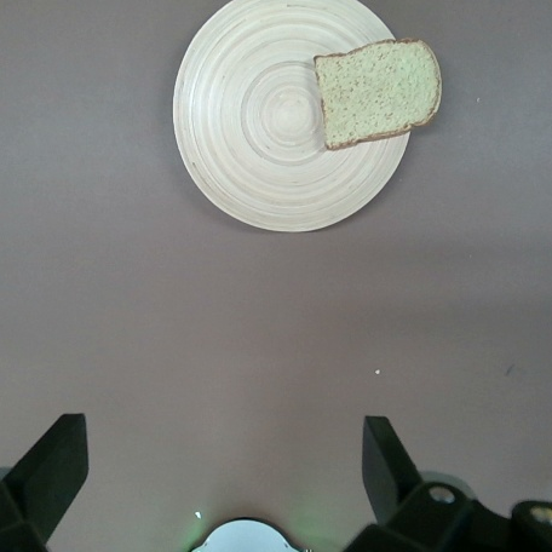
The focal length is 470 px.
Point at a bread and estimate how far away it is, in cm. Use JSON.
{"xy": [380, 88], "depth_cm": 56.9}
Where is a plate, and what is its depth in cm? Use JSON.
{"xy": [246, 98], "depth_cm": 62.1}
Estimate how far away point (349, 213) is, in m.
0.627
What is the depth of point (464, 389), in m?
0.681
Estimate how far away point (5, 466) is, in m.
0.745
